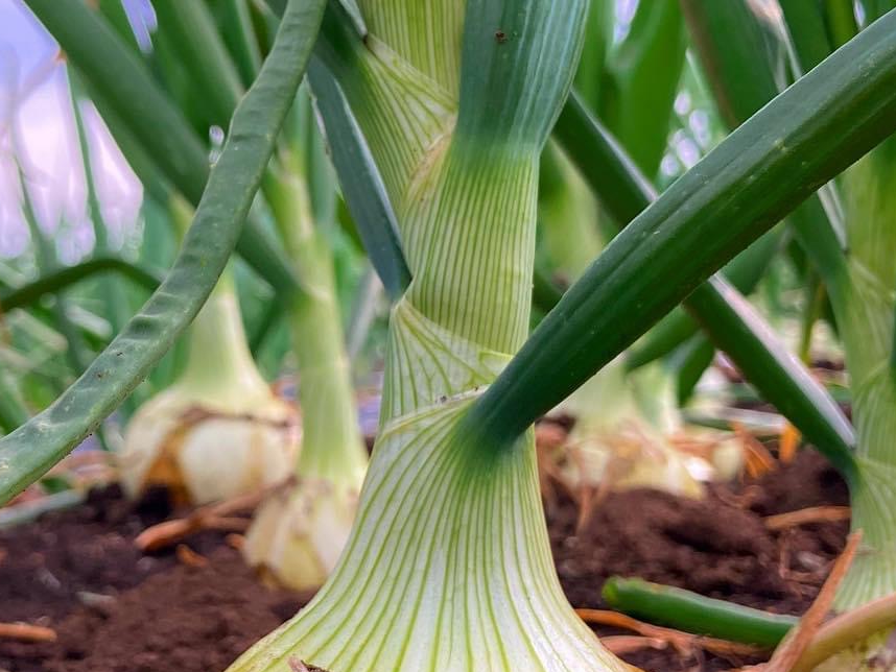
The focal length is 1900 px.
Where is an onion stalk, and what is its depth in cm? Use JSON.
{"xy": [323, 406], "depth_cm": 61.5}
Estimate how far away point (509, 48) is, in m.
0.311
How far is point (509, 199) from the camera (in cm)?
32.0
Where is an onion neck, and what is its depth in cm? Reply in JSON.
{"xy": [886, 409], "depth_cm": 40.8}
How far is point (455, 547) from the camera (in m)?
0.311
